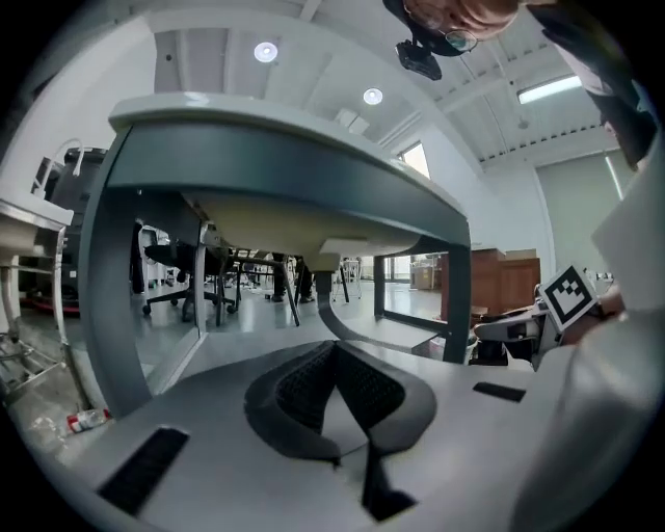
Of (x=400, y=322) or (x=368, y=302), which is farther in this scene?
(x=368, y=302)

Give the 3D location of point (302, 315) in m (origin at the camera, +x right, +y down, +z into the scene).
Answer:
(-0.214, 0.366, 1.107)

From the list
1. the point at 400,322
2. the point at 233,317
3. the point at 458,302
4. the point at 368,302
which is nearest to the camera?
the point at 458,302

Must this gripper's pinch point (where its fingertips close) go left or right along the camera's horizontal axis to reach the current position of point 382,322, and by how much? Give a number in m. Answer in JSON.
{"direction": "right", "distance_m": 0.173}

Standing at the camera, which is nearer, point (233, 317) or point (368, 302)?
point (233, 317)

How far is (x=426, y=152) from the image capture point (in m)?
3.268

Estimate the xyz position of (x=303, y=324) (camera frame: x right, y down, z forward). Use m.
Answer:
(-0.167, 0.350, 0.886)

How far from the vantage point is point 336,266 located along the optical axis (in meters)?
0.341

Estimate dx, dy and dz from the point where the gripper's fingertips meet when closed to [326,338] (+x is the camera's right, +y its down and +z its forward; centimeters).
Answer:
(-3.3, 28.7, 58.4)

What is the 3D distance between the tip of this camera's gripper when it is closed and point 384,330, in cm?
40.6

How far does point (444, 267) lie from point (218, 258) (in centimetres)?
151.4

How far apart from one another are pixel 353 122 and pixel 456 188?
11.937ft

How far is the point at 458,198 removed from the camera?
8.908 ft

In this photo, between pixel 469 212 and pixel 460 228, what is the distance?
349.2 centimetres

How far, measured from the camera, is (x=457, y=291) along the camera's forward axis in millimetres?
371

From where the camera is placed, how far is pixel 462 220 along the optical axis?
0.320 m

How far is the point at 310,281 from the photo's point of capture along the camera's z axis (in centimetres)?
165.3

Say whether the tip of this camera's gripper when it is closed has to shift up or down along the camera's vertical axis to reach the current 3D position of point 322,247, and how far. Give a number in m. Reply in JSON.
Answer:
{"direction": "up", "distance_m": 0.089}

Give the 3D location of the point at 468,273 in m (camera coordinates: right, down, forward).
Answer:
(0.369, 0.023, 0.348)

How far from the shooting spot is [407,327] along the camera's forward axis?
462 millimetres

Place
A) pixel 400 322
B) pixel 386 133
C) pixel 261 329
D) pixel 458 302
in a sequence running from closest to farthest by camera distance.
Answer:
pixel 458 302 < pixel 400 322 < pixel 261 329 < pixel 386 133

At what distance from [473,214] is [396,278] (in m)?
2.802

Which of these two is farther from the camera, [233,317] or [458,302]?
[233,317]

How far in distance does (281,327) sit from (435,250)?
808mm

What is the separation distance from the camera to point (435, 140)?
2959 millimetres

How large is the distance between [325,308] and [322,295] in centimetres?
2.9

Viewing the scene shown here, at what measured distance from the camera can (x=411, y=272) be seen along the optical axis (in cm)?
317.7
